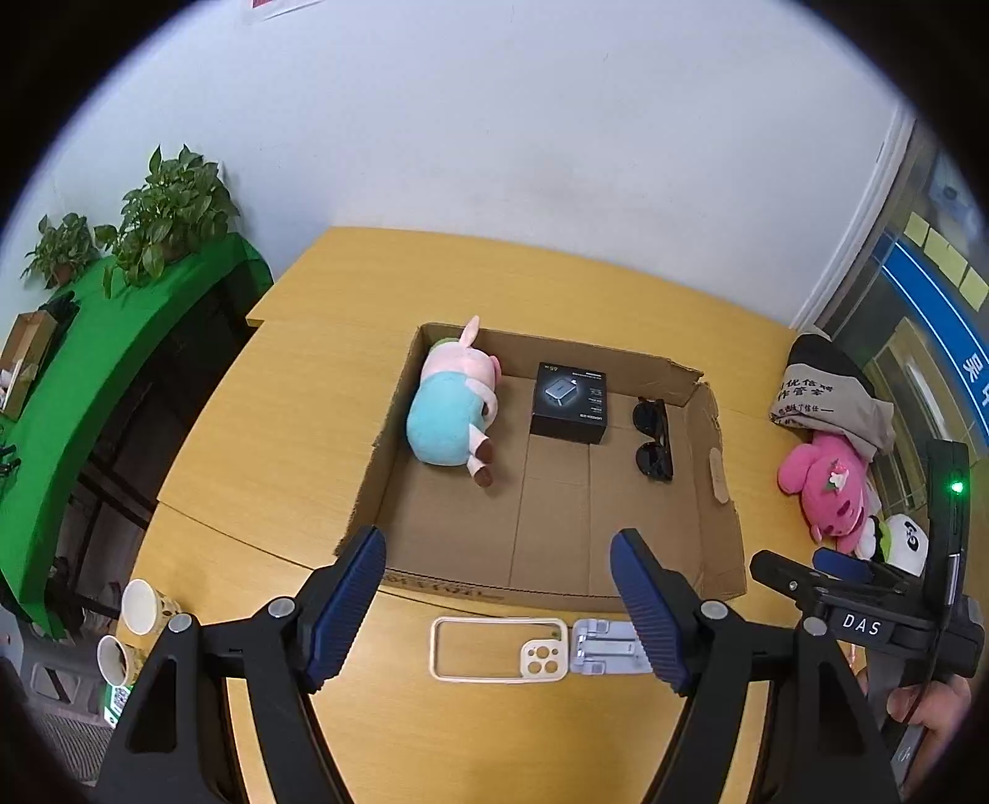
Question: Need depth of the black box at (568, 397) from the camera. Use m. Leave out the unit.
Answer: 0.502

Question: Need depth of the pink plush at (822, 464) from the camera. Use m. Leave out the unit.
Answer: 0.459

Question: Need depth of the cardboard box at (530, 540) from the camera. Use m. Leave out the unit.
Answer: 0.448

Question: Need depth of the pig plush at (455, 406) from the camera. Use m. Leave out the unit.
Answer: 0.422

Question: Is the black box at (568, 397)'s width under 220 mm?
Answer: Yes

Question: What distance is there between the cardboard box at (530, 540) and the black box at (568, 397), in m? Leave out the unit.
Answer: 0.192

